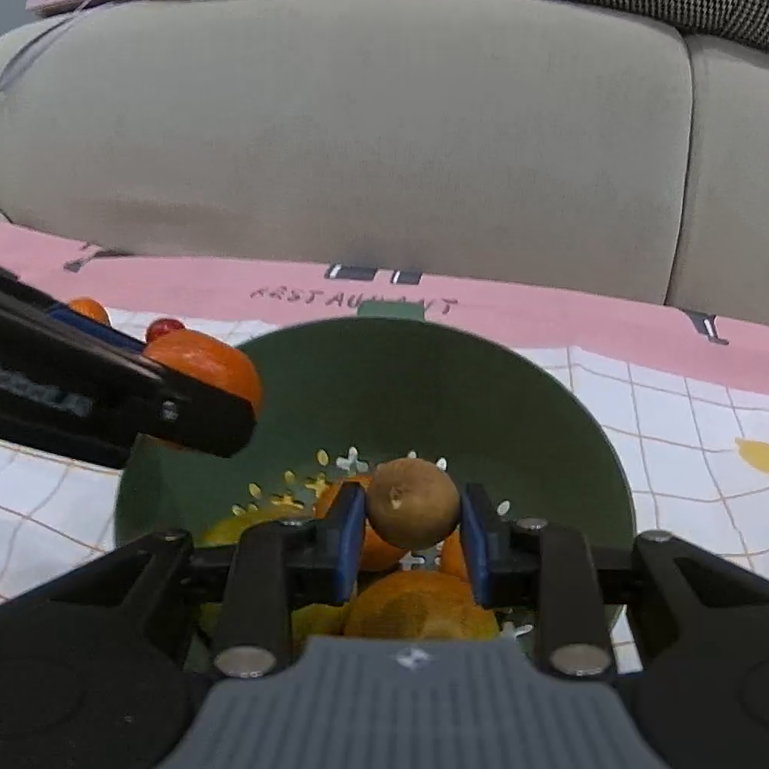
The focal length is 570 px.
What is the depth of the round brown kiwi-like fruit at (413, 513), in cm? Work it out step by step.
True span ≈ 2.2 cm
Edge pixels: (413, 458), (413, 550)
Span in pixels = 550 − 458 = 92 px
Distance = focal length × true span / span in pixels = 570 × 2.2 / 92 = 13.6 cm
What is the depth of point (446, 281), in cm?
48.2
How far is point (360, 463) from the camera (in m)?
0.30
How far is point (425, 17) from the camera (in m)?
0.46
